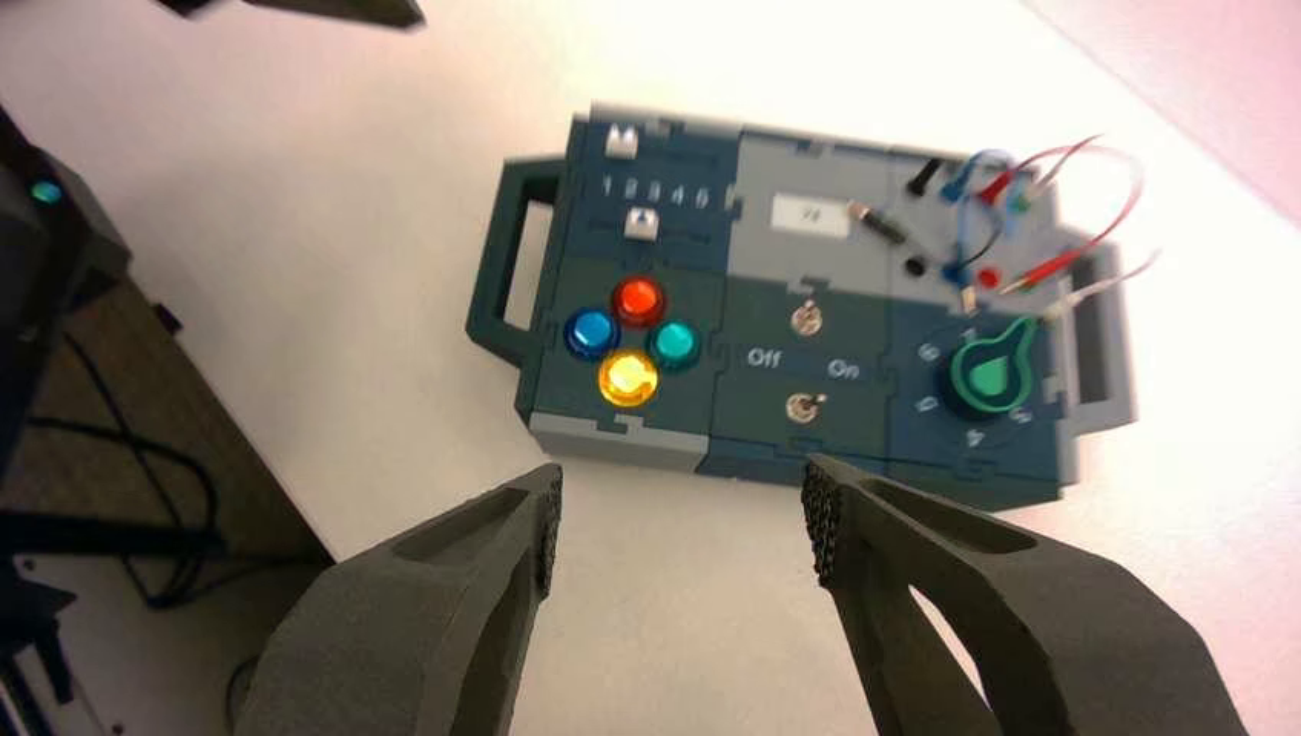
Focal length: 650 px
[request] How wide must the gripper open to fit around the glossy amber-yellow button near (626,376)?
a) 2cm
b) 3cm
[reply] b) 3cm
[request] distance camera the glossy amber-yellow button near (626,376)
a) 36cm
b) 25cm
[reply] a) 36cm
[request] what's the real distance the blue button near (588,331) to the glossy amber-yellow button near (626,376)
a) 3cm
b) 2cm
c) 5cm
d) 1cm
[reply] a) 3cm
